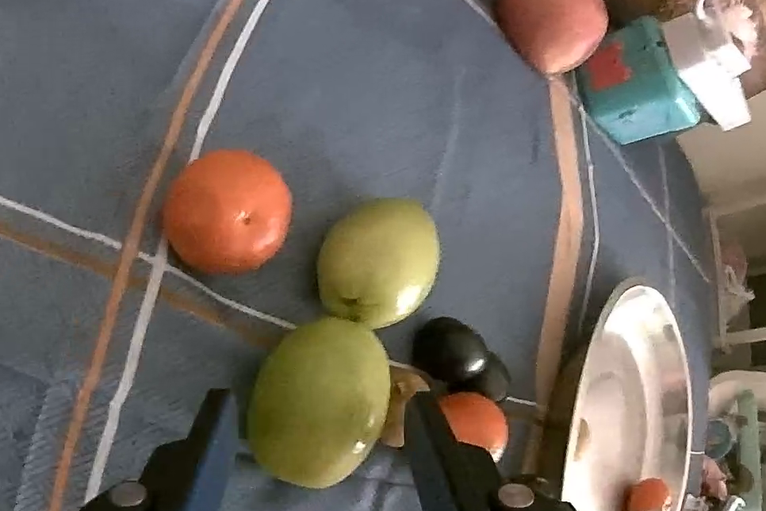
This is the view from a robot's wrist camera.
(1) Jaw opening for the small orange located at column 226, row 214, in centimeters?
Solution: I'd put it at 3.6 cm.
